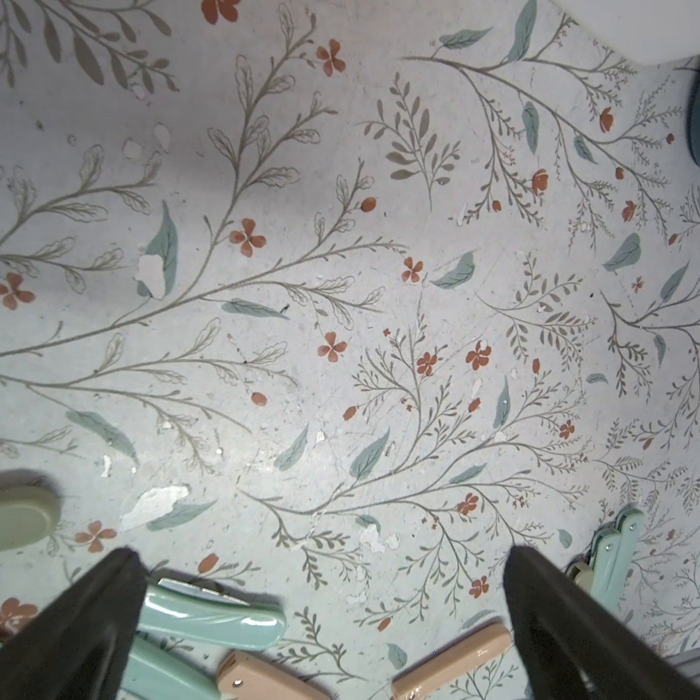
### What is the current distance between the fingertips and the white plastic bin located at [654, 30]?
245 mm.

